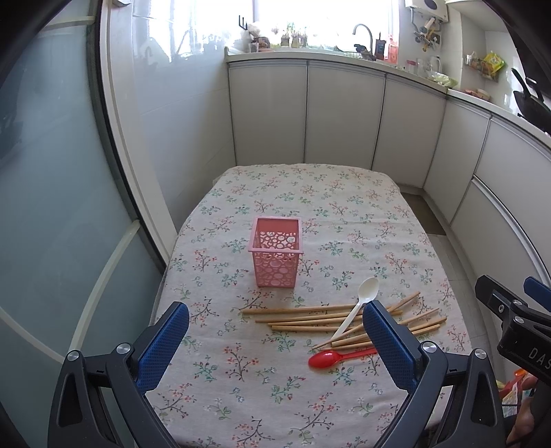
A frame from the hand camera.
Trimming the image from the top edge downward, which of the red plastic spoon at (326, 358) or the white spoon at (368, 289) stays visible longer? the red plastic spoon
Suppose the planner mirrors the frame horizontally. Which side, right or left, holds the white spoon at (368, 289)? left
